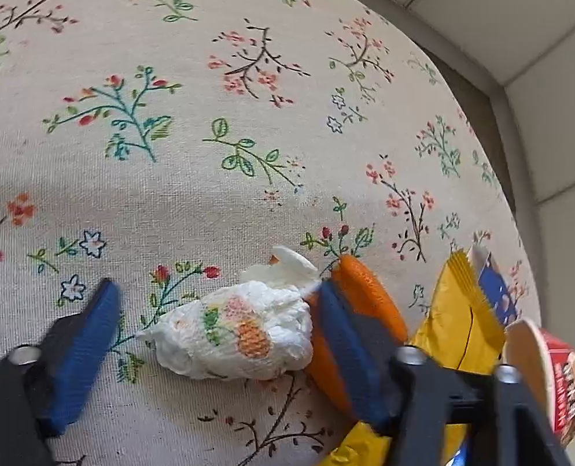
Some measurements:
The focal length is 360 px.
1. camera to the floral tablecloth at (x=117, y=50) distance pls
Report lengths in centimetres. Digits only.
12.7
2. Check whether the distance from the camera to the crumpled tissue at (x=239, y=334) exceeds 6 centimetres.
yep
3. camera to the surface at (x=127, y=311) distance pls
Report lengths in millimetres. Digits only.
112
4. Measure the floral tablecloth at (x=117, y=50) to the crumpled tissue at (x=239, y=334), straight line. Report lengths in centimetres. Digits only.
12.6
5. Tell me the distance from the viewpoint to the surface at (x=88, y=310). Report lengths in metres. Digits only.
0.089
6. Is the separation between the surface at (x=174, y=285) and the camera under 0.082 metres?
nope
